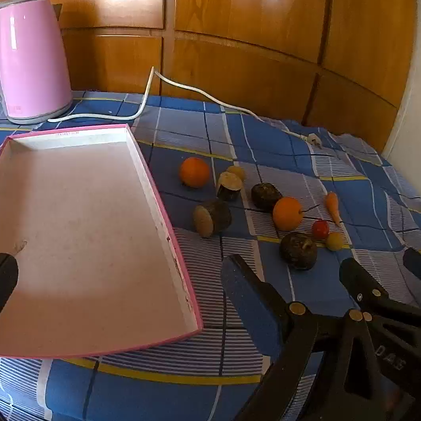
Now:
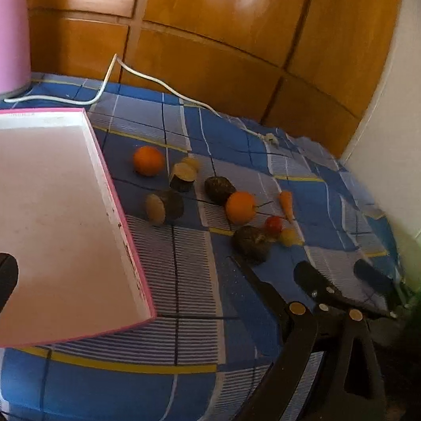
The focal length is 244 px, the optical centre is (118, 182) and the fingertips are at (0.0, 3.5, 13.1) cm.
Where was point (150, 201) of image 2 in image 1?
[197, 213]
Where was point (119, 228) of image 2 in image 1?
[168, 241]
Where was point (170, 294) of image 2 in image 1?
[218, 305]
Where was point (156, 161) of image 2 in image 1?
[202, 172]
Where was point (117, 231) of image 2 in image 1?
[166, 244]
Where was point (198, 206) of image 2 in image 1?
[246, 215]
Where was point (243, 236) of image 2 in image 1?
[290, 242]
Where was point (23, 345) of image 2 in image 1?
[70, 357]
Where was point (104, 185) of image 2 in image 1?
[152, 199]
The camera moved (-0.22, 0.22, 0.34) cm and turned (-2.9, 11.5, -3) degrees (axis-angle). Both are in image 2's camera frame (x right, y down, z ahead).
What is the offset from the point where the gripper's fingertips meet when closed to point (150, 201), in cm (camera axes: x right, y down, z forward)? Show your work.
Match in image 1: (197, 213)
Lens distortion: small
With the camera's turn undone = (197, 213) rotated by (2.9, -11.5, 3) degrees = (144, 202)
Disparity in x = 144 - 150 = -6 px, too small to triangulate
Estimated depth: about 24.9 cm
Right of the camera = (x - centre x) * depth / focal length = (150 - 118) * 24.9 / 244 = 3.3 cm
Down from the camera = (y - centre y) * depth / focal length = (201 - 182) * 24.9 / 244 = 1.9 cm
Offset = (right, down, depth) - fingertips = (3.3, 1.9, 24.9) - (0.0, 3.5, 13.1) = (3.3, -1.6, 11.8) cm
Would the fingertips close on that exact spot? no
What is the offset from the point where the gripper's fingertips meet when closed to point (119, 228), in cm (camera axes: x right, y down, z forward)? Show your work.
Match in image 1: (168, 241)
Lens distortion: small
With the camera's turn undone = (168, 241) rotated by (2.9, -11.5, 3) degrees = (115, 228)
Disparity in x = 115 - 119 = -4 px, too small to triangulate
Estimated depth: about 21.2 cm
Right of the camera = (x - centre x) * depth / focal length = (119 - 118) * 21.2 / 244 = 0.1 cm
Down from the camera = (y - centre y) * depth / focal length = (228 - 182) * 21.2 / 244 = 4.0 cm
Offset = (right, down, depth) - fingertips = (0.1, 4.0, 21.2) - (0.0, 3.5, 13.1) = (0.1, 0.5, 8.1) cm
Would the fingertips close on that exact spot? no
